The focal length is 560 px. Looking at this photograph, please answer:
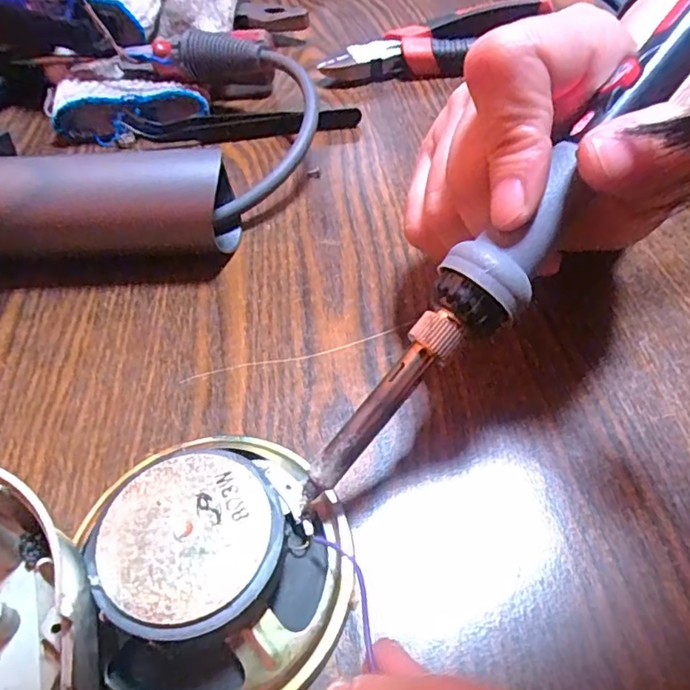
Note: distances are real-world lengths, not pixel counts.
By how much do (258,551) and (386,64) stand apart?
0.936ft

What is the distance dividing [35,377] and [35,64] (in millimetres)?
208

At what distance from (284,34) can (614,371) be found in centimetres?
29.6

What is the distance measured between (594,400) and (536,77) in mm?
99

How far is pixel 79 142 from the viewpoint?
0.285 meters

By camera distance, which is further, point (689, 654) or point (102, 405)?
point (102, 405)

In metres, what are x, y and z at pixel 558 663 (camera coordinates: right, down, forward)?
(0.049, 0.073, 0.129)

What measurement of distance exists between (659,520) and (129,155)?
210mm

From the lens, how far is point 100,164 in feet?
0.684

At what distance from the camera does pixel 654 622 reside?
13.5cm

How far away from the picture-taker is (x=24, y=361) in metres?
0.195

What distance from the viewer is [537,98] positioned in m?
0.128

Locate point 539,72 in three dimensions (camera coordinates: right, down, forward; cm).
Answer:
(4.4, -6.1, 12.7)

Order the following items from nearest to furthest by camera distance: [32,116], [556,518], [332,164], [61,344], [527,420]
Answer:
[556,518], [527,420], [61,344], [332,164], [32,116]

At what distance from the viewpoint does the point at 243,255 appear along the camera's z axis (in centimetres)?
22.7

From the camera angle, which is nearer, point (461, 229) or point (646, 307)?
point (461, 229)

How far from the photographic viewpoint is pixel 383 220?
9.46 inches

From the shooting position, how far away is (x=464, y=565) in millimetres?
147

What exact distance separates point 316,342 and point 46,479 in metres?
0.093

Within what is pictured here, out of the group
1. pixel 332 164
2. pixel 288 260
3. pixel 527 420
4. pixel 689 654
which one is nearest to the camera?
pixel 689 654

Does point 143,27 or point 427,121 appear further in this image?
point 143,27

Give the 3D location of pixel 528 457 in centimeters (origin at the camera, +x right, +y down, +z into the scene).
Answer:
(5.4, 3.3, 16.4)

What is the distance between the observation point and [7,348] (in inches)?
7.82
